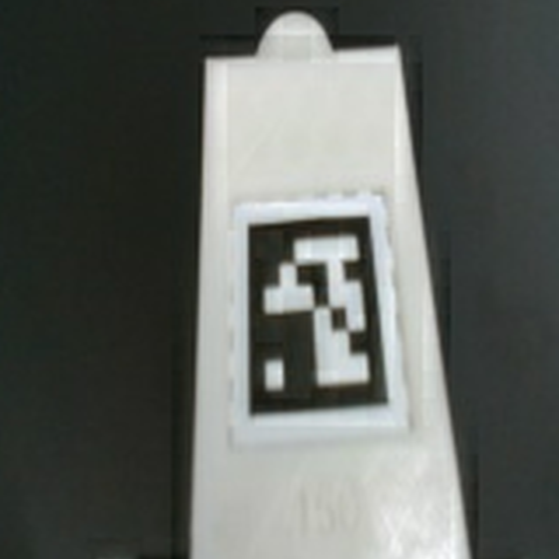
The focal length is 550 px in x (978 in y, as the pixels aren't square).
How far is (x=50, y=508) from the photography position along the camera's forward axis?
0.578ft

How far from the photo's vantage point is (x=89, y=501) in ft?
0.576

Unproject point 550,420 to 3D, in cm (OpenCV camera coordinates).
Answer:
(8.3, 2.5, 16.9)

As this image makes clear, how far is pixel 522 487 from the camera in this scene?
6.52 inches

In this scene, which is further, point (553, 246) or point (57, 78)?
point (57, 78)

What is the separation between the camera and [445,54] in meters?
0.196

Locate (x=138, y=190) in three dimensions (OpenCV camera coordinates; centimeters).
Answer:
(-5.0, -1.8, 19.5)

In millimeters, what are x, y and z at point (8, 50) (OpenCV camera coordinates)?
(-101, -48, 210)

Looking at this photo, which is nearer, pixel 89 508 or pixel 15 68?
pixel 89 508

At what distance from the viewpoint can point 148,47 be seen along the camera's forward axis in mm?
206

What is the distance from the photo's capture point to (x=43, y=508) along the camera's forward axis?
176mm

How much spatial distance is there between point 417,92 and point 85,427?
129 mm

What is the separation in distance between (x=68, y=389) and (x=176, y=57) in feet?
0.250

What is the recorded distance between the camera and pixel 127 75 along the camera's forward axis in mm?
204

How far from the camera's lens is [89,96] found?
204 millimetres

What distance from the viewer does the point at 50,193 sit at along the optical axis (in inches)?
7.76

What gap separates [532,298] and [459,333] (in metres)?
0.024

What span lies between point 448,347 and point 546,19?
7.8 cm

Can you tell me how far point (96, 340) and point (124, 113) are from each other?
4.8cm
